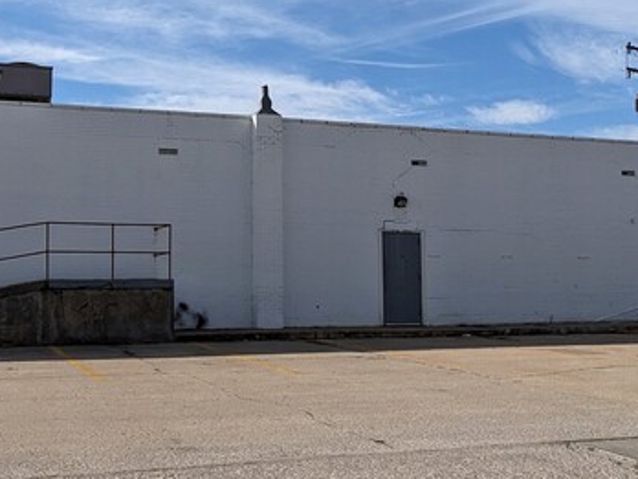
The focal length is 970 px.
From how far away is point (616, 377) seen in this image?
12.0 meters

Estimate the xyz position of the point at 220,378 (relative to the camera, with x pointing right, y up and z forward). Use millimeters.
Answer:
(-1191, -1664, 11497)

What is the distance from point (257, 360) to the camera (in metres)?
13.9

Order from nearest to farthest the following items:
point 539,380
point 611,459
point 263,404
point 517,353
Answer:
point 611,459
point 263,404
point 539,380
point 517,353

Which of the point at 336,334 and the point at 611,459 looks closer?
the point at 611,459

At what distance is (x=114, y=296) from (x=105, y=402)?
25.9 ft

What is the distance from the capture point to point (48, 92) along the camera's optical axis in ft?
64.4

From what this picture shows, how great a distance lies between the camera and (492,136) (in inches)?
888

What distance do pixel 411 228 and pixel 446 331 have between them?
117 inches

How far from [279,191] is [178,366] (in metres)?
7.47

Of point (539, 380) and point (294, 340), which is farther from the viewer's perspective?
point (294, 340)

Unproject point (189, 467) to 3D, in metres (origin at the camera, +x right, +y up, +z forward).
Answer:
(-0.85, -1.48, 6.26)

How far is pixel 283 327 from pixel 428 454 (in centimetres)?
1306

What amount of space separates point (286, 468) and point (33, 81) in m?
15.2

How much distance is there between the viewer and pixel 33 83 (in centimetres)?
1948

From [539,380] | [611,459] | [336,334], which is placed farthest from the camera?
[336,334]

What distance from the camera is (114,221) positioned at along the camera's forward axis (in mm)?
18986

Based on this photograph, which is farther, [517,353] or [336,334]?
[336,334]

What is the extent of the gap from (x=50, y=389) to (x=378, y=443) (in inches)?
179

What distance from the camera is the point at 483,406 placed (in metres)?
9.25

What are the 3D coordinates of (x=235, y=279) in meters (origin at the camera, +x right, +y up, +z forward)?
(-1.75, -0.83, 19.82)

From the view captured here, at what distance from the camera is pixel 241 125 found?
790 inches

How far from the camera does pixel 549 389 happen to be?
10.6 m
